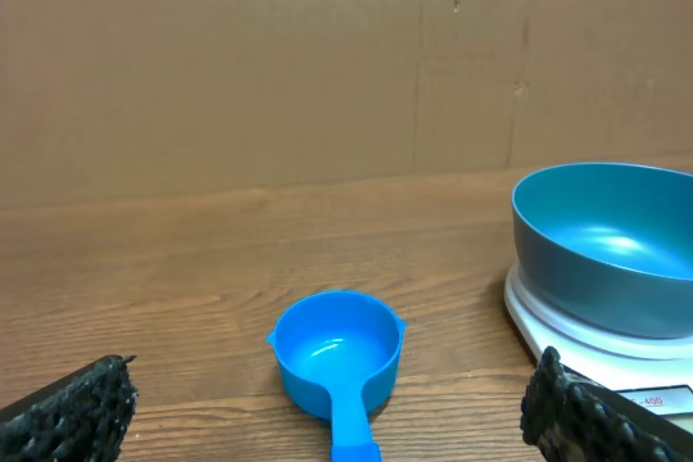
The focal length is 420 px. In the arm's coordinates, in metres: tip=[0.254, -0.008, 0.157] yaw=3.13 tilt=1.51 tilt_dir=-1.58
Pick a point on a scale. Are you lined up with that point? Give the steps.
Scale: pixel (678, 374)
Where the gripper would land, going straight down: below the picture
Gap right in the picture ≈ 0.216 m
Gap up in the picture ≈ 0.120 m
Picture right, in the arm's axes = (cos(yaw), sin(yaw)) = (cos(3.13), sin(3.13)) = (-1.000, 0.012)
Picture up, in the arm's axes = (-sin(yaw), cos(yaw)) = (-0.012, -1.000)
Move = gap right × picture right + gap up × picture up = 0.216 × (-1.000, 0.012) + 0.120 × (-0.012, -1.000) = (-0.217, -0.117) m
Goal = tip + move = (0.254, -0.008) + (-0.217, -0.117) = (0.037, -0.125) m
Length of the move = √((-0.217)² + (-0.117)²) = 0.247 m
Lined up (within 0.02 m)? 0.247 ≥ 0.02, so no
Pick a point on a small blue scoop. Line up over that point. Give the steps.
Small blue scoop: pixel (336, 338)
Where the gripper would land, going straight down: below the picture
Gap right in the picture ≈ -0.004 m
Gap up in the picture ≈ 0.175 m
Picture right, in the arm's axes = (cos(yaw), sin(yaw)) = (cos(3.13), sin(3.13)) = (-1.000, 0.012)
Picture up, in the arm's axes = (-sin(yaw), cos(yaw)) = (-0.012, -1.000)
Move = gap right × picture right + gap up × picture up = -0.004 × (-1.000, 0.012) + 0.175 × (-0.012, -1.000) = (0.002, -0.175) m
Goal = tip + move = (0.254, -0.008) + (0.002, -0.175) = (0.256, -0.183) m
Length of the move = √(0.002² + (-0.175)²) = 0.175 m
Lined up already (within 0.02 m)? 0.175 ≥ 0.02, so no
